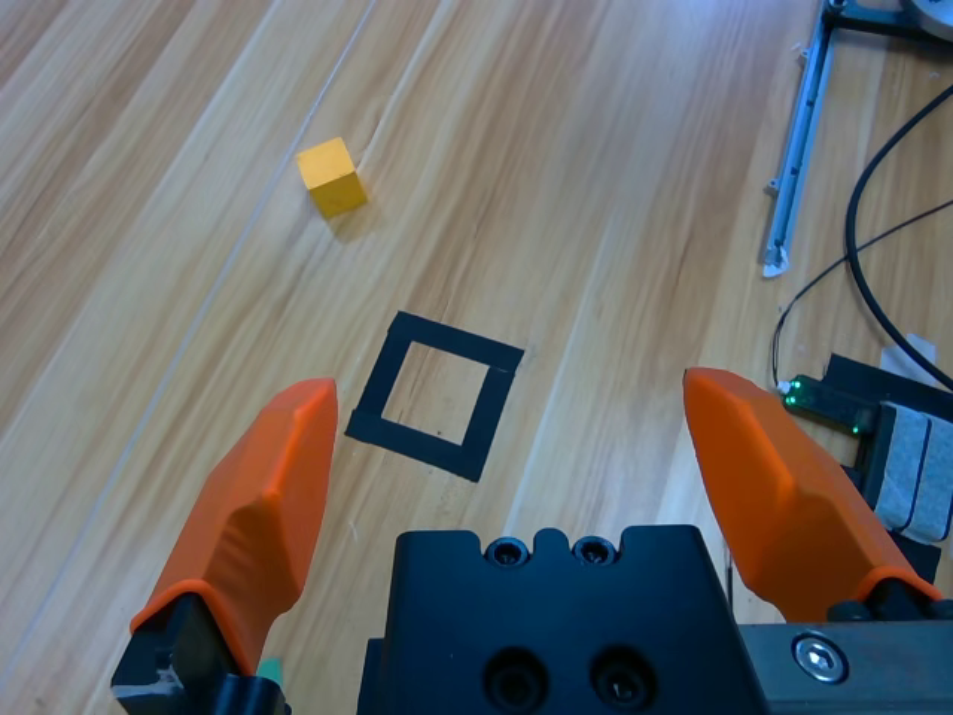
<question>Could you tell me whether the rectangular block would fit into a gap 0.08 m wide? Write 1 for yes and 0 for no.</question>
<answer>1</answer>
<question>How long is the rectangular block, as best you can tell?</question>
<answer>Approx. 0.054 m</answer>
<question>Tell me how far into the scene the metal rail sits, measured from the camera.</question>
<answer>Approx. 0.450 m</answer>
